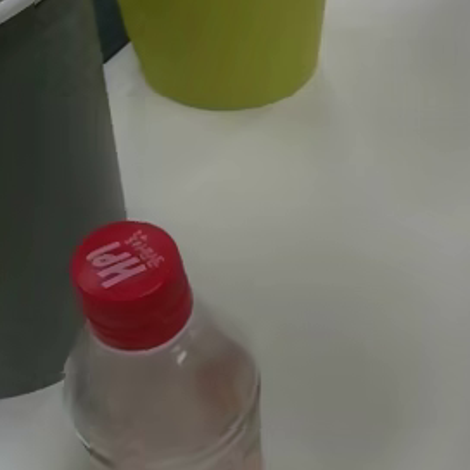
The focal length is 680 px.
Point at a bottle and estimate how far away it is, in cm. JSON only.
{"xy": [149, 381], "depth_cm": 20.6}
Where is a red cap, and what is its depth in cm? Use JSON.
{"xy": [127, 285], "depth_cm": 18.2}
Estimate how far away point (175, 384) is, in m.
0.210
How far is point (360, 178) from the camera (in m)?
0.519
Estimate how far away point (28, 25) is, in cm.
23.9
